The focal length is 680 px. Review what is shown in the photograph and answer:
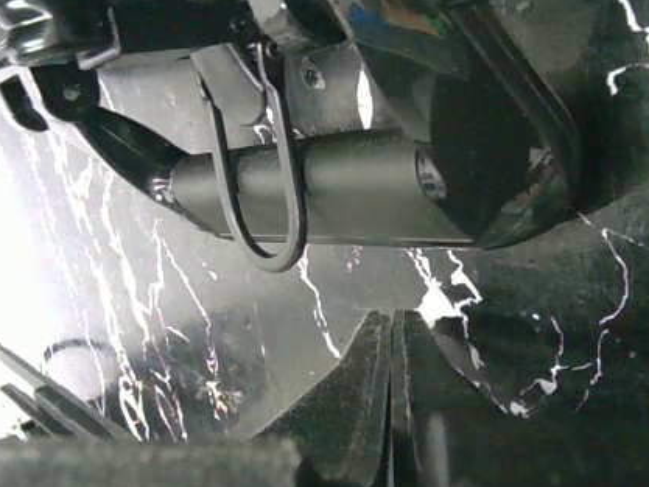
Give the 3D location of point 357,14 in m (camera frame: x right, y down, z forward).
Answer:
(0.004, -0.027, 0.081)

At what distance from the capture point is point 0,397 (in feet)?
1.85

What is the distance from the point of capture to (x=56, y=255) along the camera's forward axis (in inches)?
13.86

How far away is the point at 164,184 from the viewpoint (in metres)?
0.18

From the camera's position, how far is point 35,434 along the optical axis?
46.8 centimetres

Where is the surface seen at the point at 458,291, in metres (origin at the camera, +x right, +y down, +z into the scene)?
(0.029, 0.010, 0.143)

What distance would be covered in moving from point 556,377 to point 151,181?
0.11 metres

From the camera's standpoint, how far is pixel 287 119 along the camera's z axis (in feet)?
0.42

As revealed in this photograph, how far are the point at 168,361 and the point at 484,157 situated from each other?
0.21 metres

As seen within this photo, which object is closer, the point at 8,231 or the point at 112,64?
the point at 112,64

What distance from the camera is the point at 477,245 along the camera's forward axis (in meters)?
0.12

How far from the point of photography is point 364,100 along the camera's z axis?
0.485 ft

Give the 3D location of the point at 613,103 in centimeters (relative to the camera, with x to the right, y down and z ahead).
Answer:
(4.7, -2.3, 10.4)

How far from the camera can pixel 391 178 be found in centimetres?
11.4

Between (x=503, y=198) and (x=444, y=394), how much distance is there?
1.25 inches

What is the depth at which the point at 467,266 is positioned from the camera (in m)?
0.14

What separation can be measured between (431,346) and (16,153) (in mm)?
299

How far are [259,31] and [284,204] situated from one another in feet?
0.11

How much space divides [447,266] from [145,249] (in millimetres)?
154

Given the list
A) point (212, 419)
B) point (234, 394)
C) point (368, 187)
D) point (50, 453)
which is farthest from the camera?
point (212, 419)

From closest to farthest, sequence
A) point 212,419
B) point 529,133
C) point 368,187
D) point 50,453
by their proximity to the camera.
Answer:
1. point 50,453
2. point 529,133
3. point 368,187
4. point 212,419

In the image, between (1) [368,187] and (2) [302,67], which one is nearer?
(1) [368,187]

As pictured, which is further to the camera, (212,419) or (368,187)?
(212,419)
